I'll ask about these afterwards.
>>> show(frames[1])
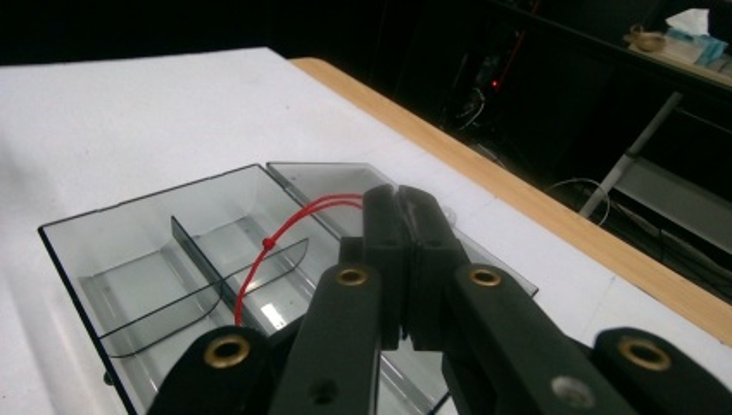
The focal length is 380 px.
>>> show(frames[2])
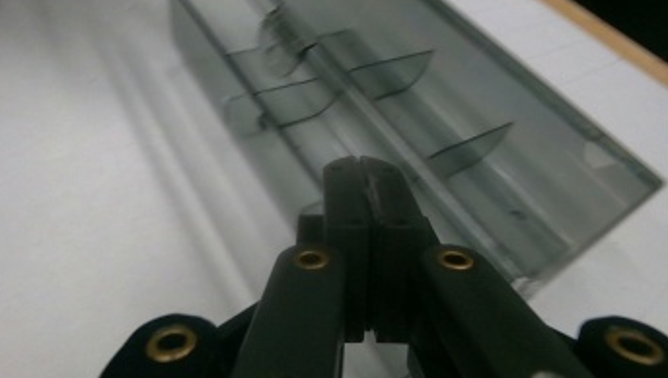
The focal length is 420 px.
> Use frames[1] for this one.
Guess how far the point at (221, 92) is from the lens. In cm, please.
41.5cm
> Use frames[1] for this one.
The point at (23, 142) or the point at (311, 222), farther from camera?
the point at (23, 142)
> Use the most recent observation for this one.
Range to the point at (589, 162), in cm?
18.0cm
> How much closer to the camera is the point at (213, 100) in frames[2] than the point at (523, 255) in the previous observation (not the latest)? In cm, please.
11.2cm
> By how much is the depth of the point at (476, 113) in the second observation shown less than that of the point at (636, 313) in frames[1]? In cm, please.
6.7cm
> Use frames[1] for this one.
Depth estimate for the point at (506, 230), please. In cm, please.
33.2cm
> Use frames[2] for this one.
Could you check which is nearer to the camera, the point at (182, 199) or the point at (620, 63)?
the point at (182, 199)
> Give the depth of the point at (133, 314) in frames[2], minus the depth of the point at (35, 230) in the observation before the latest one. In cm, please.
-9.2cm
